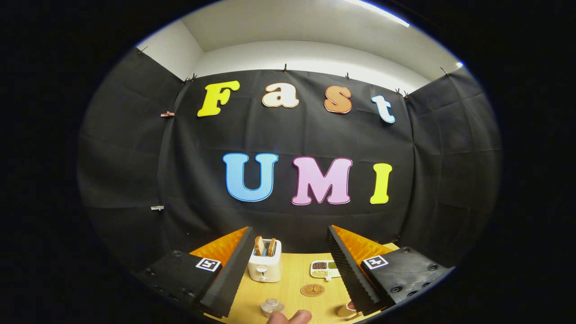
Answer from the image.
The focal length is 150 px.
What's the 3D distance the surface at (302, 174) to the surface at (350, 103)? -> Roughly 64.6 cm.
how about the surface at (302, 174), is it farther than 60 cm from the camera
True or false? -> True.
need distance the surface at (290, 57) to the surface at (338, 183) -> Roughly 117.6 cm.
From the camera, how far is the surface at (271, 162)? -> Roughly 76.6 cm.
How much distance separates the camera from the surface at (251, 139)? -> Roughly 77.3 cm.
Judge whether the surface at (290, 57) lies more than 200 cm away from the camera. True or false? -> False.
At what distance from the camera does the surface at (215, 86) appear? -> Roughly 78.0 cm.
